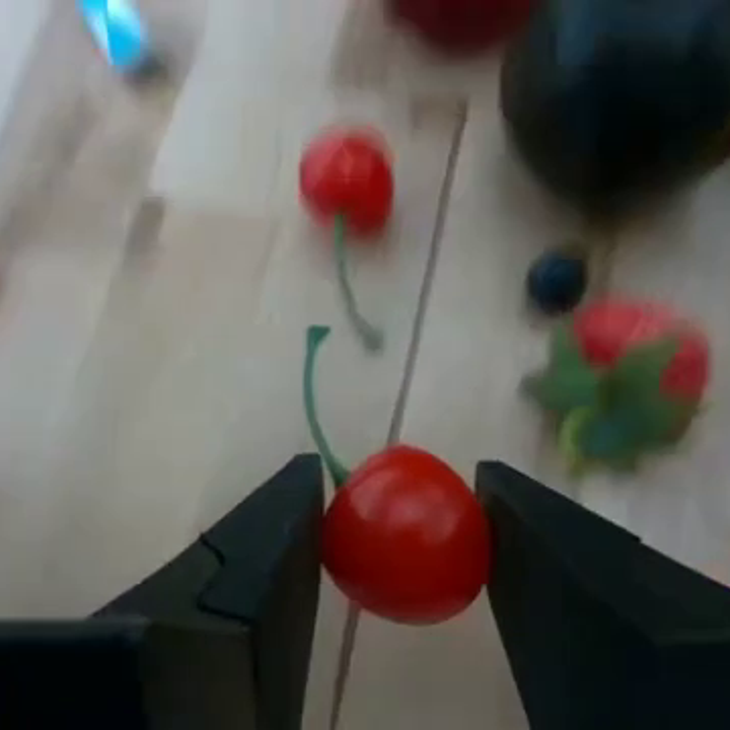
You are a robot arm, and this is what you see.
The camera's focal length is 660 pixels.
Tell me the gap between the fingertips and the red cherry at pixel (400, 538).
The gap is 0.022 m.

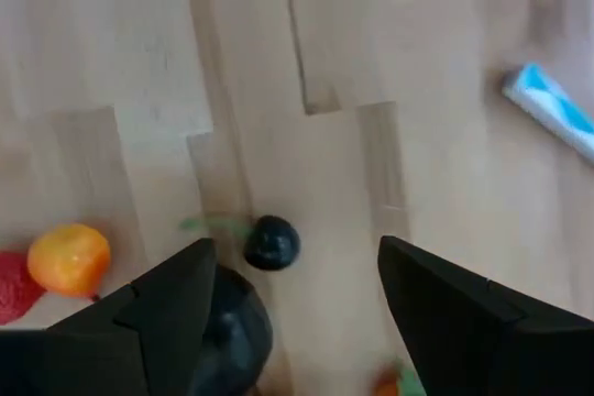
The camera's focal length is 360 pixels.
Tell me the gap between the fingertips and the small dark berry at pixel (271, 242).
The gap is 0.046 m.

